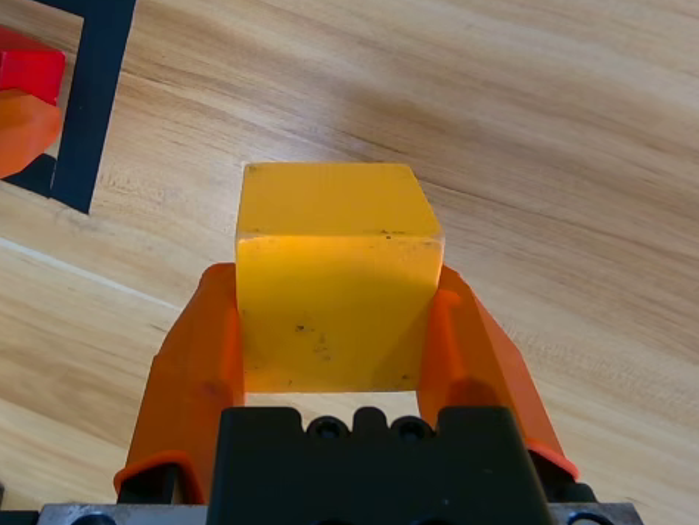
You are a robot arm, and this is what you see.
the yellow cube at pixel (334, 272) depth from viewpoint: 123 millimetres
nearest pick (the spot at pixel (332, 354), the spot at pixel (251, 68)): the spot at pixel (332, 354)
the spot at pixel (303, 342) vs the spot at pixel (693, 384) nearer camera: the spot at pixel (303, 342)
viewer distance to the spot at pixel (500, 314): 255 millimetres
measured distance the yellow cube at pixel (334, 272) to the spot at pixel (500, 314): 150 millimetres
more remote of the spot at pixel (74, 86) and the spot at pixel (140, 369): the spot at pixel (140, 369)
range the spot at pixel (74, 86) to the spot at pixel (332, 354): 181 millimetres
